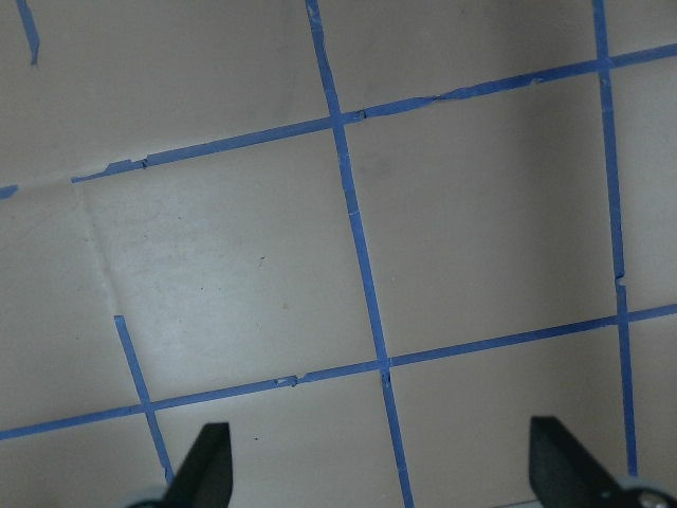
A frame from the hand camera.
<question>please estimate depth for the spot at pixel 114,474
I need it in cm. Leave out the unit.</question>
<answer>52.7</answer>
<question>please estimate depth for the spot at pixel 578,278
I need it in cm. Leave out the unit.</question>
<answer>47.4</answer>
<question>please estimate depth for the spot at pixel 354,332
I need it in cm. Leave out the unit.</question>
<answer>48.8</answer>
